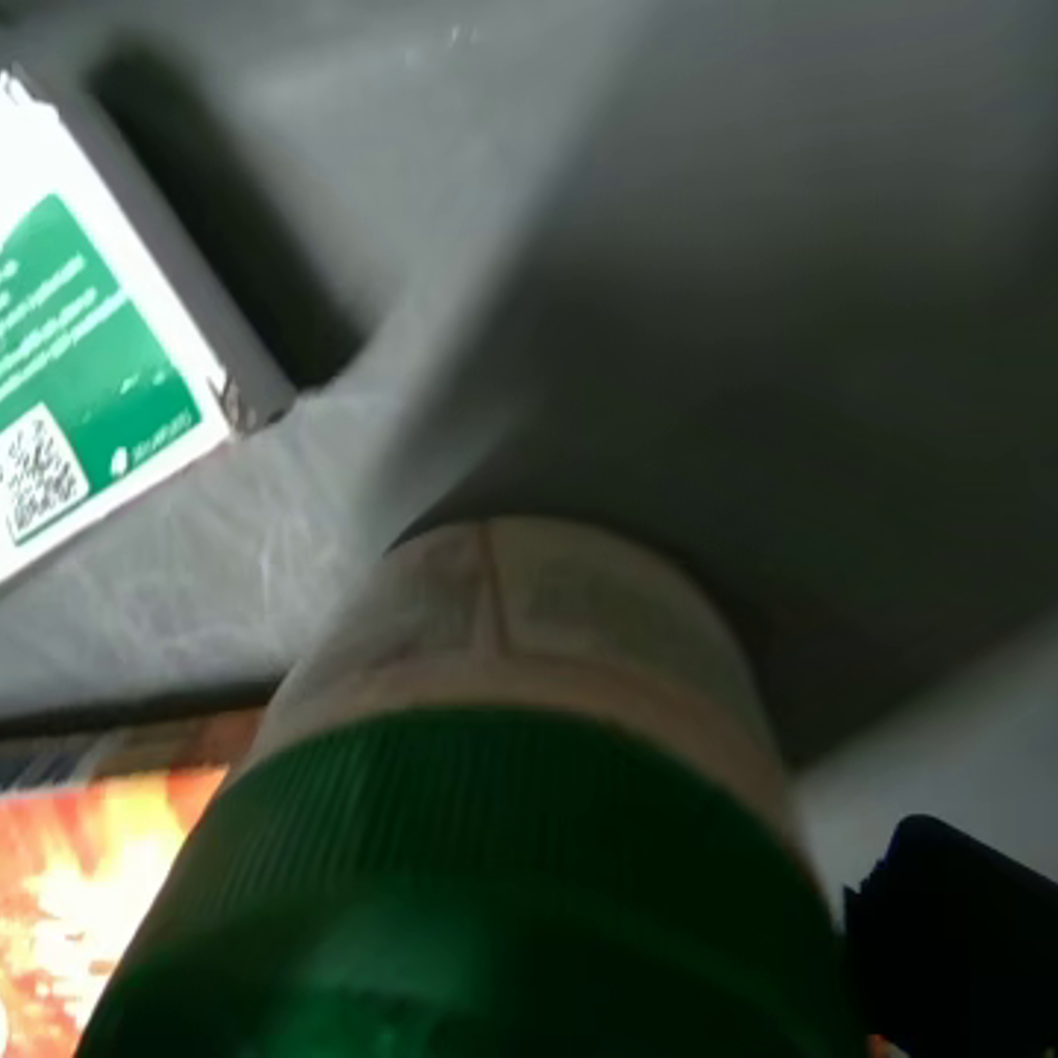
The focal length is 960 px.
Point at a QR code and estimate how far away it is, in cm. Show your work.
Location: (30, 459)
Endpoints: (7, 429), (54, 514)
Size in the image = √((54 − 7)² + (514 − 429)²) = 97 px
True size ≈ 1.3 cm
Depth = focal length × true size ÷ size in the image = 960 × 1.3 ÷ 97 = 12.9 cm
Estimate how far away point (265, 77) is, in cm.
12.6
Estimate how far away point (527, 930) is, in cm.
6.4
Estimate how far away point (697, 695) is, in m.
0.10
